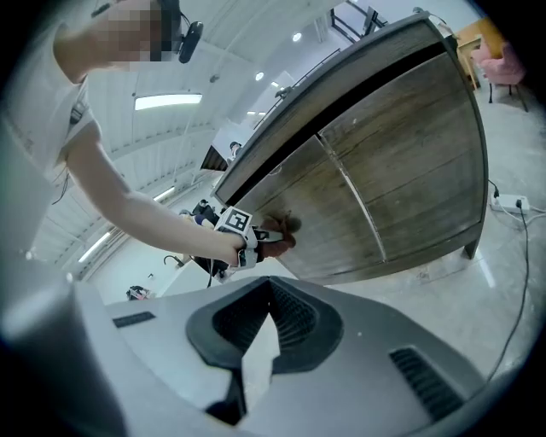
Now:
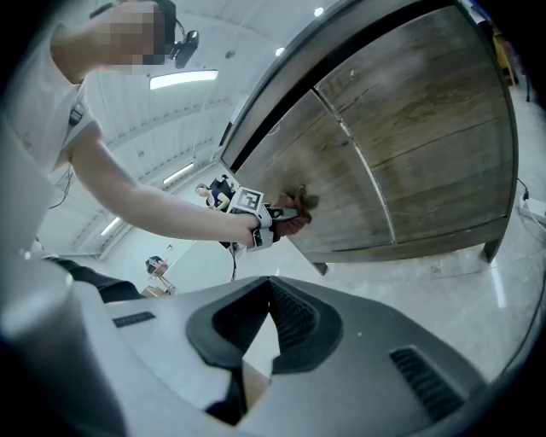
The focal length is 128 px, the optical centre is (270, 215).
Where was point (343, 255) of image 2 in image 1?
[338, 277]
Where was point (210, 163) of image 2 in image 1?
[191, 186]
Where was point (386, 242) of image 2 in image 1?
[377, 262]
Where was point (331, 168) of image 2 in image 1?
[329, 206]
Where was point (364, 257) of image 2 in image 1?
[359, 277]
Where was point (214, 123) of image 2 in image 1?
[196, 146]
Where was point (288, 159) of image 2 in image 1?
[288, 197]
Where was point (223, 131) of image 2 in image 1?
[204, 154]
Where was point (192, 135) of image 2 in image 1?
[173, 158]
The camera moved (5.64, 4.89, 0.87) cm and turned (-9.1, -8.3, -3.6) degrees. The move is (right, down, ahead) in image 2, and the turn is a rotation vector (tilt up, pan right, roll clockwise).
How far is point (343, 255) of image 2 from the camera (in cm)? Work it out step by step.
Match in image 1: (338, 277)
Lens distortion: too large to triangulate
Estimated depth ≈ 44.5 cm
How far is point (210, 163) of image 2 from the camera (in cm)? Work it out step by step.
Match in image 1: (191, 186)
Lens distortion: too large to triangulate
Estimated depth ≈ 486.4 cm
